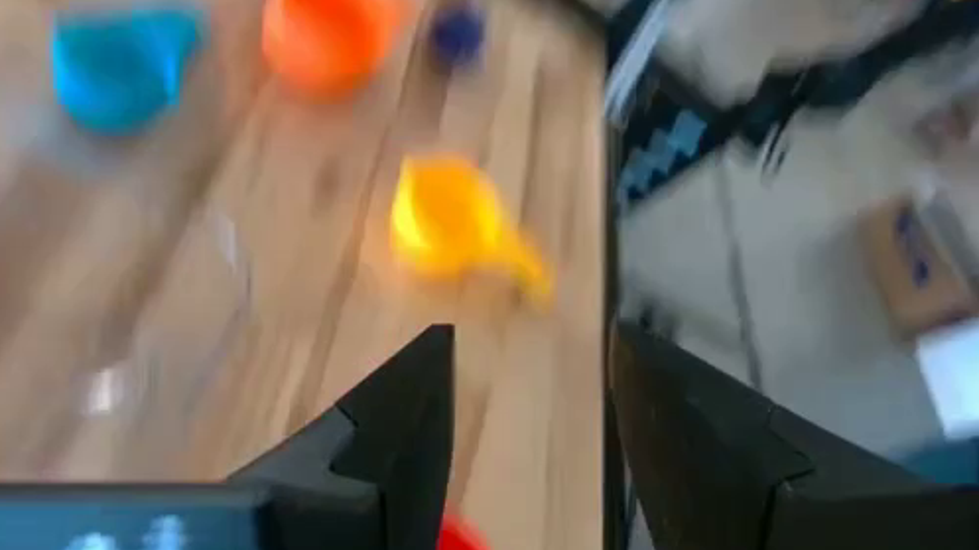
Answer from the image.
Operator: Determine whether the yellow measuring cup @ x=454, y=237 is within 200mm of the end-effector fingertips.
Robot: Nope
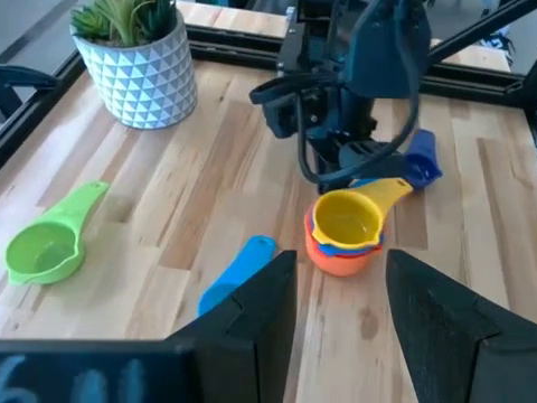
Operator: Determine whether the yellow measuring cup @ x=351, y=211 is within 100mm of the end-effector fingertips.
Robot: Nope
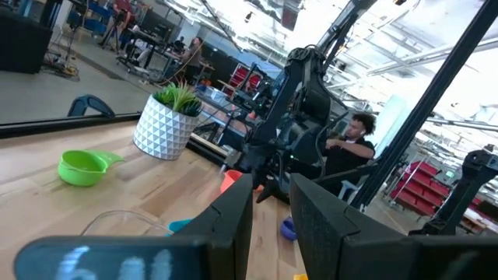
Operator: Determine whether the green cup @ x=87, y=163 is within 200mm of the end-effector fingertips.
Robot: Nope
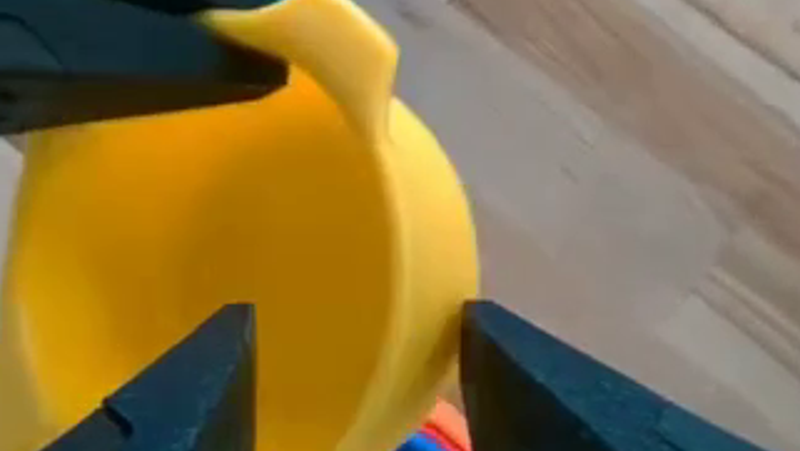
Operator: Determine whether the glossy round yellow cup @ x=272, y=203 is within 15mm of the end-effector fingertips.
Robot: Nope
